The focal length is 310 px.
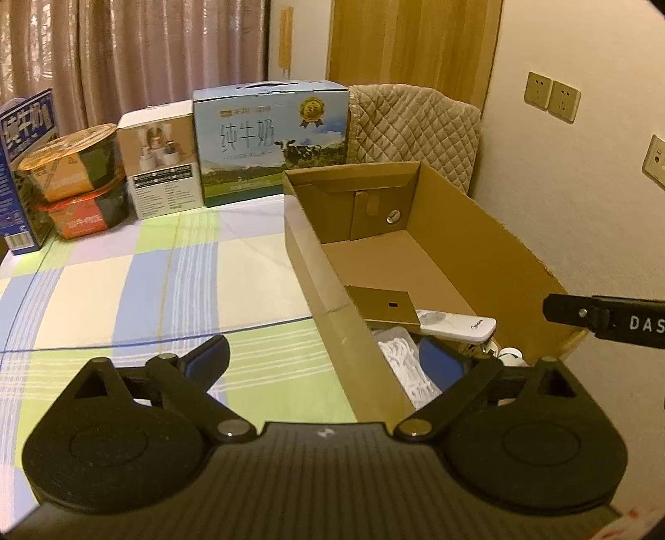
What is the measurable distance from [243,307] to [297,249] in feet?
0.326

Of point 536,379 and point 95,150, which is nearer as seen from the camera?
point 536,379

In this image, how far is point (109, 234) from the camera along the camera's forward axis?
45.5 cm

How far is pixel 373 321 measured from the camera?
0.319 meters

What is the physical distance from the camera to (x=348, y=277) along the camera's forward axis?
1.383 feet

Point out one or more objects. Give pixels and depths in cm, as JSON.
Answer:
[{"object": "open cardboard box", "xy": [491, 233], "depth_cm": 32.8}, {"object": "white product box", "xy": [160, 162], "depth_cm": 44.4}, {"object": "flat brown card box", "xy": [385, 305], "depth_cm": 35.3}, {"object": "white remote", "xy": [457, 323], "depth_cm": 30.1}]

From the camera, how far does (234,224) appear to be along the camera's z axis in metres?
0.496

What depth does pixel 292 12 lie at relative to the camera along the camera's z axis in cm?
71.0

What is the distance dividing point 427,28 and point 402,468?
82.3cm

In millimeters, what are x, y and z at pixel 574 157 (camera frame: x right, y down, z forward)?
(589, -249, 522)

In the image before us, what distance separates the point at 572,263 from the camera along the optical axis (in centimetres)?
58.8

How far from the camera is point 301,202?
40.5 centimetres

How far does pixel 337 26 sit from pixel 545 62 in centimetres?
52.6

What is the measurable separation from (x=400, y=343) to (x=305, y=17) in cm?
82.7

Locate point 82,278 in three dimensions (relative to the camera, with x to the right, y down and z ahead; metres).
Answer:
(-0.378, 0.025, 0.375)

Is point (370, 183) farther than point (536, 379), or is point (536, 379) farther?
point (370, 183)

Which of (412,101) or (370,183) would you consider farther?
(412,101)

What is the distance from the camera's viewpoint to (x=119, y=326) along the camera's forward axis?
0.326 m
